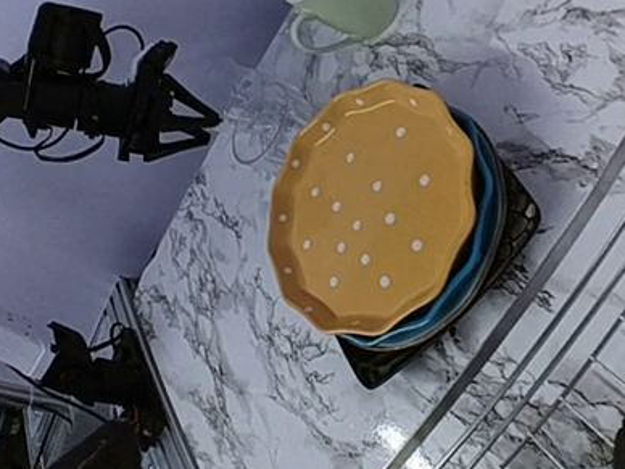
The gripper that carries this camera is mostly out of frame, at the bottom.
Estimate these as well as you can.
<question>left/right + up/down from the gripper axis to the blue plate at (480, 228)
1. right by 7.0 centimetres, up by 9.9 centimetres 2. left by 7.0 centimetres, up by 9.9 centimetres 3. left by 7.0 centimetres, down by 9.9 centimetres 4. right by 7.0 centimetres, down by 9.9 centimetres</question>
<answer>4.</answer>
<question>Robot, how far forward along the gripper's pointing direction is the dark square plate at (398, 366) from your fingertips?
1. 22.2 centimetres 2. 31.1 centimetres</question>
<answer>1.</answer>
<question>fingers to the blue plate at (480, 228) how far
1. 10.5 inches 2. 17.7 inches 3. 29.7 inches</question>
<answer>1.</answer>
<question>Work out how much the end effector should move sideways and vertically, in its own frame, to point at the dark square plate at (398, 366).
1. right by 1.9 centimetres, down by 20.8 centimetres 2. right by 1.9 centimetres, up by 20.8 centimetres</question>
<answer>1.</answer>
